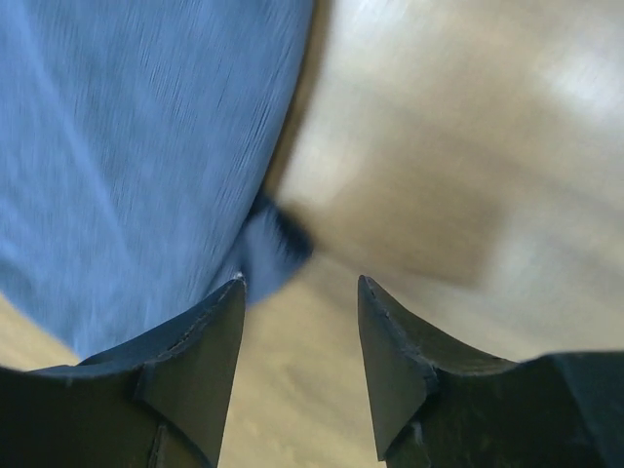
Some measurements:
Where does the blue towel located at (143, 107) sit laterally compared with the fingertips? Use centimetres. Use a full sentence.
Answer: With respect to the gripper tips, the lateral displacement of the blue towel located at (143, 107) is 7.3 cm left.
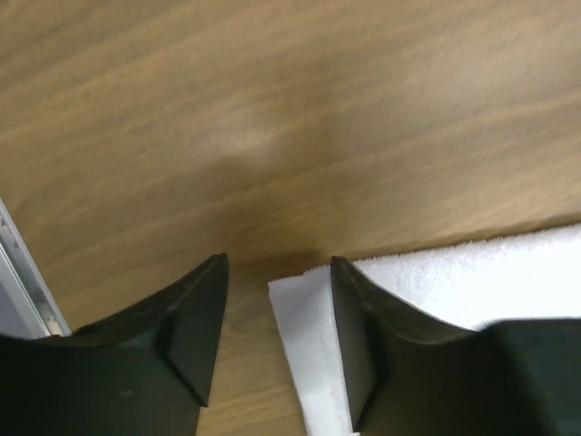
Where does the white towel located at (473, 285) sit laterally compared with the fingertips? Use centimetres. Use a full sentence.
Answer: With respect to the gripper tips, the lateral displacement of the white towel located at (473, 285) is 9.1 cm right.
